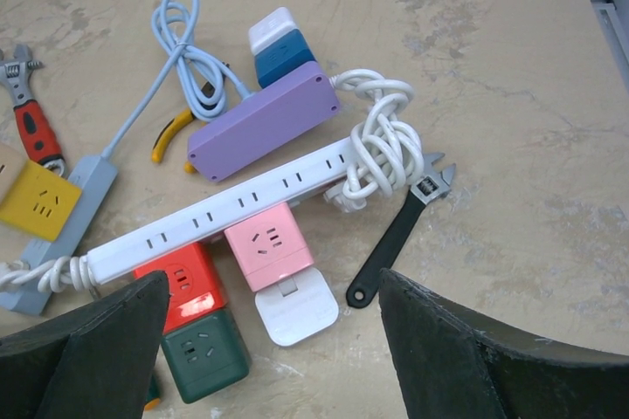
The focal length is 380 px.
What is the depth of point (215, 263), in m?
0.386
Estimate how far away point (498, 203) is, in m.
0.388
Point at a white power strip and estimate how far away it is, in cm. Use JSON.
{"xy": [287, 183], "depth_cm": 32.8}
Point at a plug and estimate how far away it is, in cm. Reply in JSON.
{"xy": [266, 240], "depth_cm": 32.1}
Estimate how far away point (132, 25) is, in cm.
53.6
